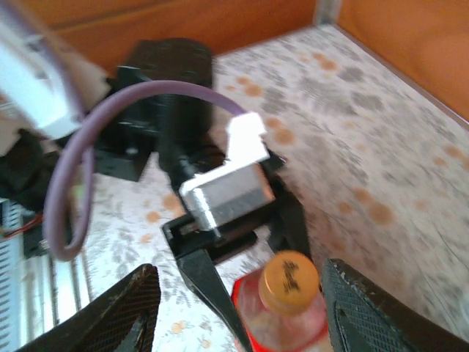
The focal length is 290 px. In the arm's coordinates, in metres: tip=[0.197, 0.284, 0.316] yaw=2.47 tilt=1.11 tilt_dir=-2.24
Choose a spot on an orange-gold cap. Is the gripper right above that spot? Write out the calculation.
Orange-gold cap: at (289, 285)
Spot straight below the gripper: (243, 326)
Offset right in the picture ≈ 0.023 m
Offset up in the picture ≈ 0.011 m
Picture right, in the arm's axes = (cos(yaw), sin(yaw)) = (cos(2.47), sin(2.47)) = (-0.783, 0.622)
Picture up, in the arm's axes = (-sin(yaw), cos(yaw)) = (-0.622, -0.783)
Move = offset right * picture right + offset up * picture up = 0.023 * (-0.783, 0.622) + 0.011 * (-0.622, -0.783) = (-0.025, 0.006) m
New position = tip + move = (0.197, 0.284) + (-0.025, 0.006) = (0.172, 0.290) m
Length of the move = sqrt((-0.025)^2 + 0.006^2) = 0.026 m
Lined up (within 0.02 m)? 0.026 >= 0.02, so no
